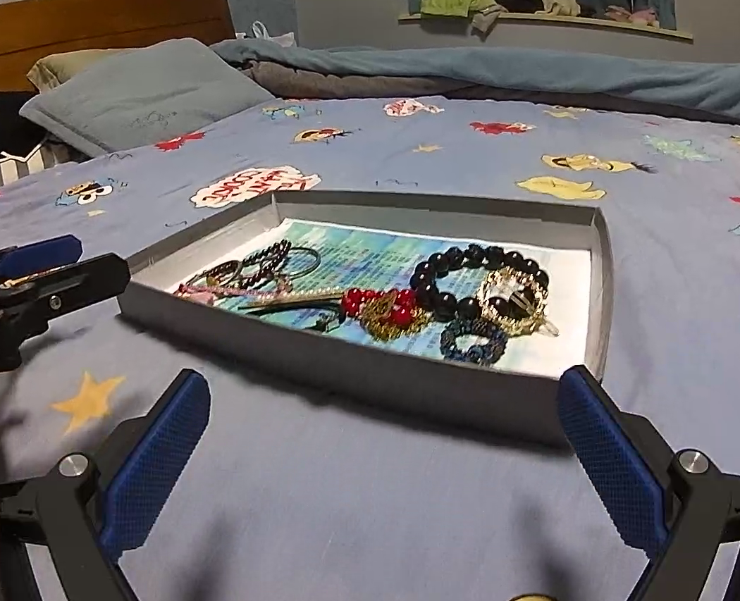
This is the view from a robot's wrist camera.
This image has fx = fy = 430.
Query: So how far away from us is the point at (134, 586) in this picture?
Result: 115 mm
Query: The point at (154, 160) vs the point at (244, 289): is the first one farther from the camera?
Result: yes
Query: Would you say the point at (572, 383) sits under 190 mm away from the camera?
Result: yes
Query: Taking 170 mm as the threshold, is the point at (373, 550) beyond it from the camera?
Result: no
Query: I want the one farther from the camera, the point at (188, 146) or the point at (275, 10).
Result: the point at (275, 10)
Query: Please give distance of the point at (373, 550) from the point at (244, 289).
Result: 201 mm
